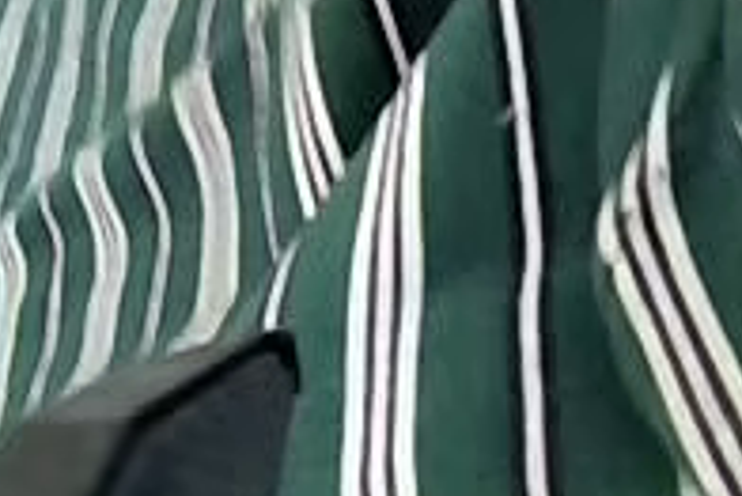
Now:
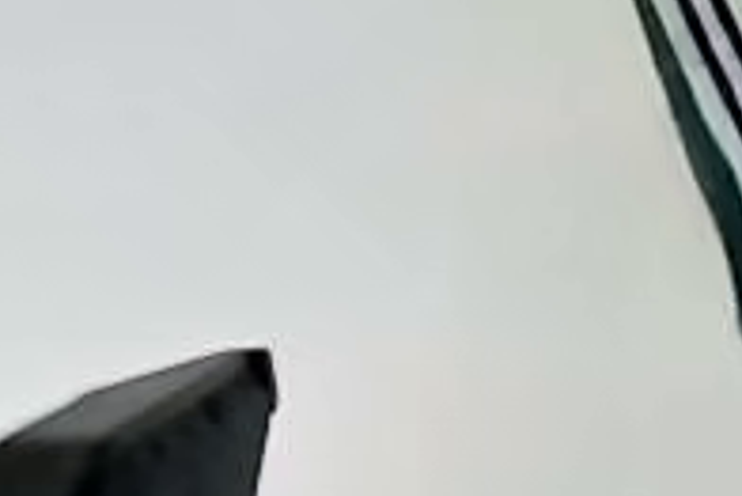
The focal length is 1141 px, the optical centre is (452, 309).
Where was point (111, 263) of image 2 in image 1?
out of view
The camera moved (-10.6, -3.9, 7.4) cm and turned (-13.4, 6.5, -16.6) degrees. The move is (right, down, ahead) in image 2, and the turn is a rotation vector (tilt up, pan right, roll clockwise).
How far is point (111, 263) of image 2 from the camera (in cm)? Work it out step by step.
In image 1: out of view, so can't triangulate
Depth by eye ≈ 20.1 cm
